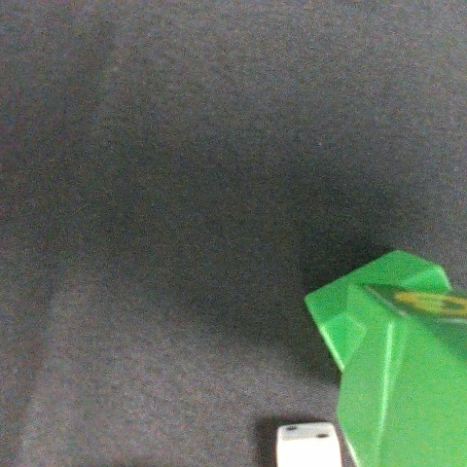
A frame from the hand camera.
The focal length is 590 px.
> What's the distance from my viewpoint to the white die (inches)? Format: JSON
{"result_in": 6.2}
